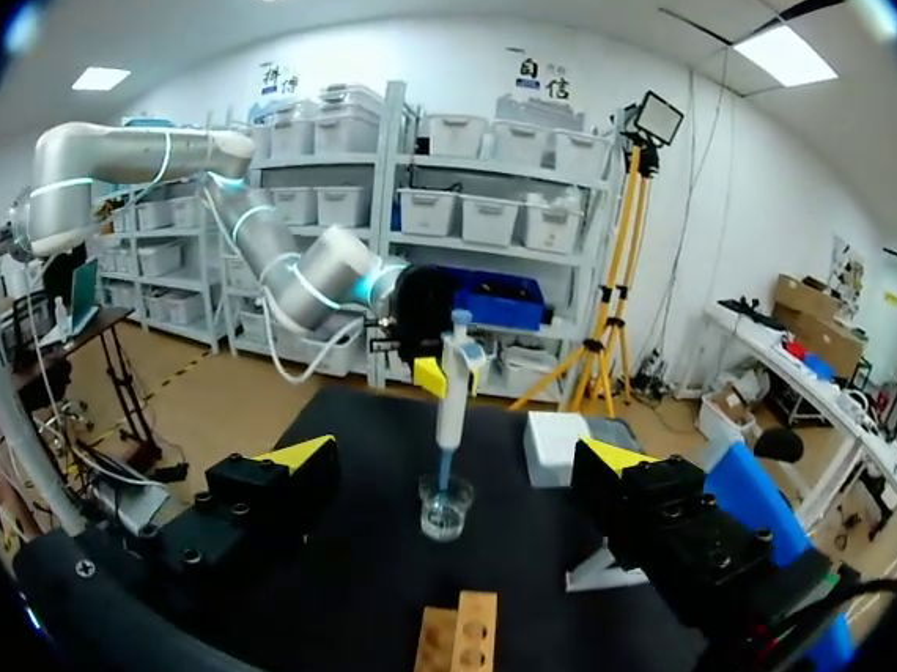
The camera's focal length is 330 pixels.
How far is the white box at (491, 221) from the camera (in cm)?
160.4
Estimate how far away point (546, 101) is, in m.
1.78
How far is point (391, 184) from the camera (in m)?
1.58
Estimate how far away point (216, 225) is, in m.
1.90
